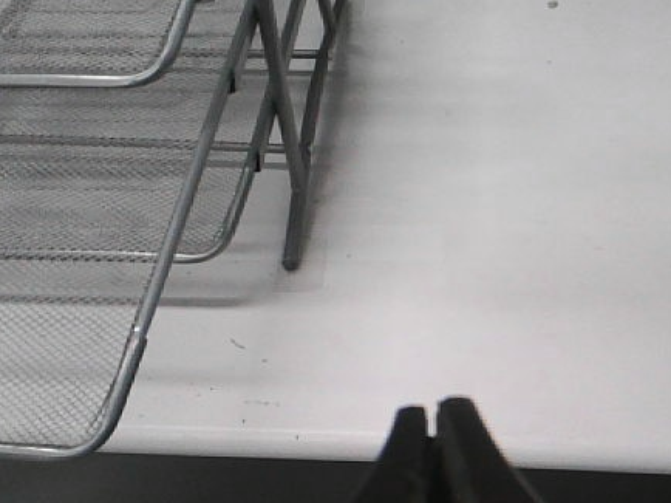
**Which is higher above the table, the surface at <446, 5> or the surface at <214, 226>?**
The surface at <214, 226>

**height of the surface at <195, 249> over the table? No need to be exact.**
45 mm

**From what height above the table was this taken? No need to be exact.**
393 mm

